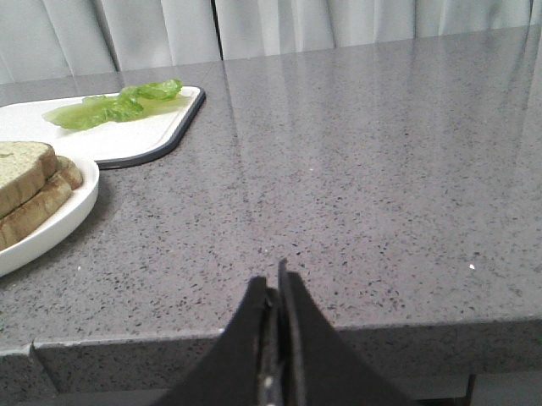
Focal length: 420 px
1. what depth is the spot at pixel (433, 40) at
Answer in centimeters.
Roughly 71.2 cm.
2. which is nearer, the spot at pixel (26, 31) or the spot at pixel (374, 220)
The spot at pixel (374, 220).
3. Does the spot at pixel (21, 268) sit beyond the 60 cm mark from the camera? (yes/no)
No.
4. Please tell me the depth of the spot at pixel (259, 180) as seen from the camera. Answer in centimeters.
Roughly 33.4 cm.
5. Please verify whether the lens is less than 10 cm from the spot at pixel (491, 205). (yes/no)
No.
6. What's the camera's distance to the spot at pixel (412, 364)? Answer in centimeters.
Roughly 20.2 cm.
